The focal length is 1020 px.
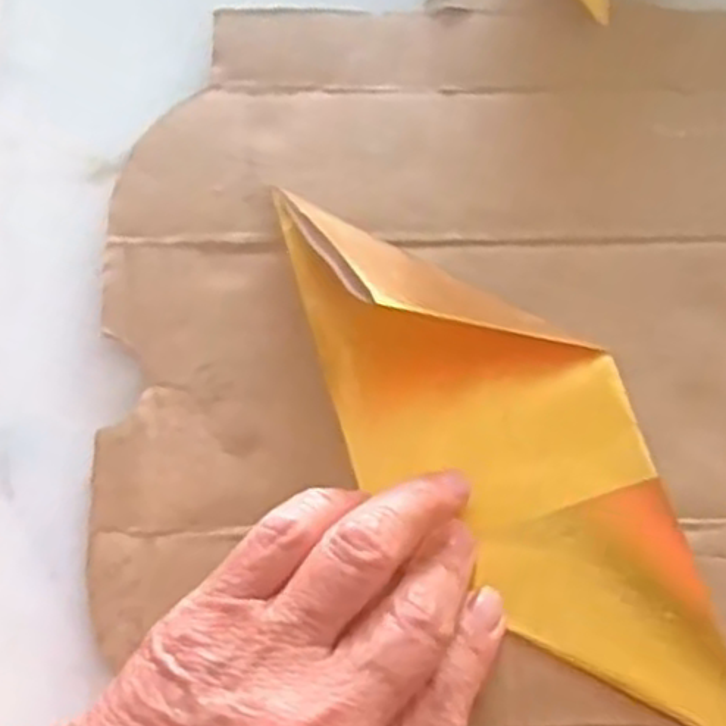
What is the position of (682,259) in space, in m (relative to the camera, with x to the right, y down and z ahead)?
(0.104, -0.034, 0.330)

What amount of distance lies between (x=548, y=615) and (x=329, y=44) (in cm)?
20.8

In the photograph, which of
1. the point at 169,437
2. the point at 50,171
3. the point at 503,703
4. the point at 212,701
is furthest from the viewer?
the point at 50,171

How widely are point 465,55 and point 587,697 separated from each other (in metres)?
0.219

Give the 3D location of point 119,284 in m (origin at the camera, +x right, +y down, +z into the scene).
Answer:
(-0.077, -0.025, 0.331)

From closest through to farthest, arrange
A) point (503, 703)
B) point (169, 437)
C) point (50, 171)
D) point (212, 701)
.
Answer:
1. point (212, 701)
2. point (503, 703)
3. point (169, 437)
4. point (50, 171)

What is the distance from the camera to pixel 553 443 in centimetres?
31.2

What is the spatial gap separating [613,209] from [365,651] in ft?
0.571

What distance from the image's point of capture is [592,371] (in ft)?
1.048

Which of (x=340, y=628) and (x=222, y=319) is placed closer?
(x=340, y=628)

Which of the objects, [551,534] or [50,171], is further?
[50,171]

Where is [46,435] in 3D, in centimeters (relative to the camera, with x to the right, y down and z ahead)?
(-9.9, 2.3, 32.3)

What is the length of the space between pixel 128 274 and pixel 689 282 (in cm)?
18.1

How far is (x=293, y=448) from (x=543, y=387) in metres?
0.081

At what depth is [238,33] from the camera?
366 millimetres

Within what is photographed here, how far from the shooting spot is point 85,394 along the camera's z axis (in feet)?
1.074

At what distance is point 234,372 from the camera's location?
0.320 m

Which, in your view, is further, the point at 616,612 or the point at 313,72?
the point at 313,72

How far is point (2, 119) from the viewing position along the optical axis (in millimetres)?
362

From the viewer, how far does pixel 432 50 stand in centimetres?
36.3

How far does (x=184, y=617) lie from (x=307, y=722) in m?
0.043

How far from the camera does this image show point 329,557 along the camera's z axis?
250 mm

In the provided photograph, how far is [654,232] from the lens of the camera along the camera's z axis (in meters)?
0.335
